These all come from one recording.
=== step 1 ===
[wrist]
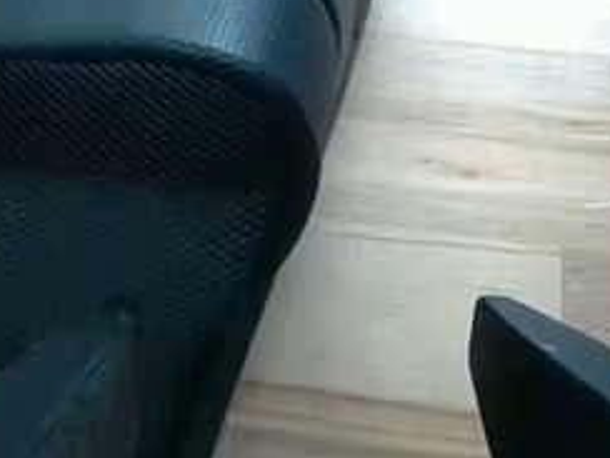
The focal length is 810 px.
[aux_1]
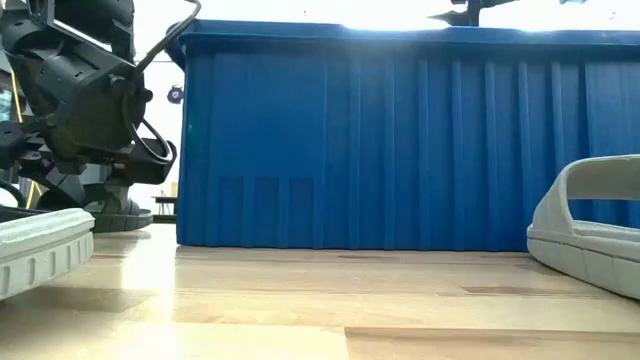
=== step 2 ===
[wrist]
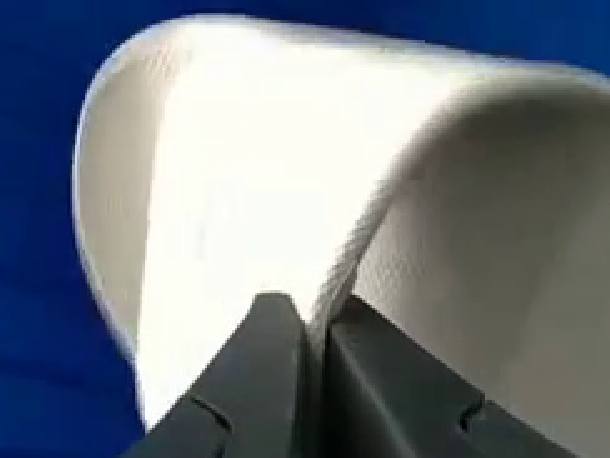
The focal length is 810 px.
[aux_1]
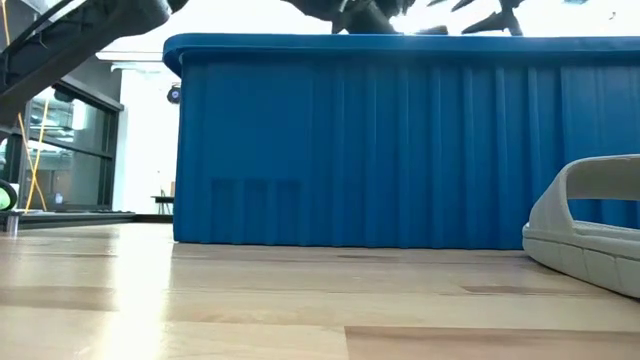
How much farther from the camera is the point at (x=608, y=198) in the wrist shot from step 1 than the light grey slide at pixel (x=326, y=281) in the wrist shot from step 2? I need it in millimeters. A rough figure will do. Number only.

59

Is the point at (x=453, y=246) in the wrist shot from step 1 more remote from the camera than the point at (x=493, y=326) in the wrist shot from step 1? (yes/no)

Yes

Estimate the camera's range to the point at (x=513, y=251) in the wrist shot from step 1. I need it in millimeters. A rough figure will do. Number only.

154

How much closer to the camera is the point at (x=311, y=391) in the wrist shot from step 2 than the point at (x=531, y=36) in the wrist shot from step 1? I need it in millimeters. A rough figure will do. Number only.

83

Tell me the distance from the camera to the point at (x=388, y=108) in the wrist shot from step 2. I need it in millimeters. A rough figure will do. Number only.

111

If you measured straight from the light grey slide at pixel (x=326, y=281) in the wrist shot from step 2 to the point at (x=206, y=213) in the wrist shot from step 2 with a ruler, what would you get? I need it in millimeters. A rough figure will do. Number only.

46

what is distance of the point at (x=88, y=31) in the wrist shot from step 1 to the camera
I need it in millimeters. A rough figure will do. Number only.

109

